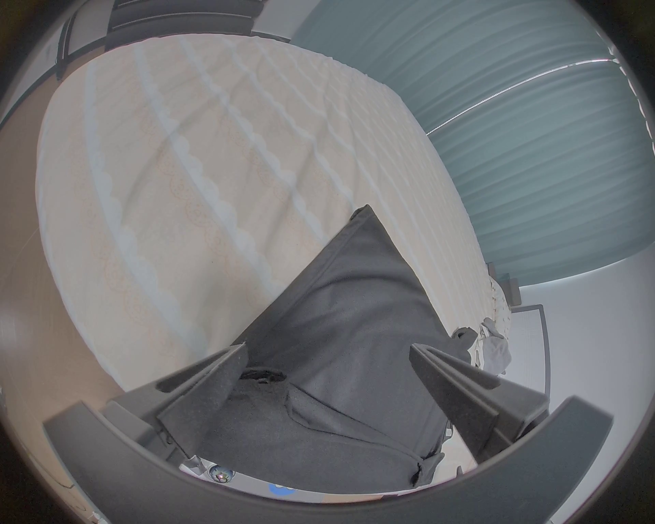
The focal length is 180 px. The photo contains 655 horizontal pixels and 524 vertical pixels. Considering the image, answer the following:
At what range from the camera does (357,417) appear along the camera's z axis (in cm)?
16.0

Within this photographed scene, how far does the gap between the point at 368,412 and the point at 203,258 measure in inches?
9.33

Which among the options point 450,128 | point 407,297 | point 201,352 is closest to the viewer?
point 201,352

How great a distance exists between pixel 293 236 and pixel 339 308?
8.6 cm

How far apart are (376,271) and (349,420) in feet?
0.588

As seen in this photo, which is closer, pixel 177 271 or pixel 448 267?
pixel 177 271

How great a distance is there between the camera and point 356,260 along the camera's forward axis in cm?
20.4

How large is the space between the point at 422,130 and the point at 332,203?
110.4 centimetres

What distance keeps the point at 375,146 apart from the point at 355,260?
283 mm

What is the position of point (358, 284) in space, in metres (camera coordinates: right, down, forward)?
(0.036, 0.025, 0.202)

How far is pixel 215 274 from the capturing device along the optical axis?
120mm

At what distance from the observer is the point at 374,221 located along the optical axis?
230 millimetres

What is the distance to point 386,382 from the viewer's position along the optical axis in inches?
7.75

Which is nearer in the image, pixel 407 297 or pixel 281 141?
pixel 281 141

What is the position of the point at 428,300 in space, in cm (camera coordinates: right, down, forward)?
(18.7, 7.0, 29.6)

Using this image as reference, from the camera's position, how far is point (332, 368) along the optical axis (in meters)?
0.159

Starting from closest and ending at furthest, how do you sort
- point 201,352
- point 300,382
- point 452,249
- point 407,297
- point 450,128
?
1. point 201,352
2. point 300,382
3. point 407,297
4. point 452,249
5. point 450,128

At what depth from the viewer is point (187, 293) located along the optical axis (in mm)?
105

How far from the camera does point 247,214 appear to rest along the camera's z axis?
144 mm

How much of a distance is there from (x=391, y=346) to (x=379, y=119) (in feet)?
1.816

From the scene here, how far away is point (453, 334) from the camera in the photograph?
383mm

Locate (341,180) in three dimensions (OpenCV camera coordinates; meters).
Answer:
(0.020, -0.114, 0.232)

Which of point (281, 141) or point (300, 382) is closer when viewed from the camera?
point (300, 382)
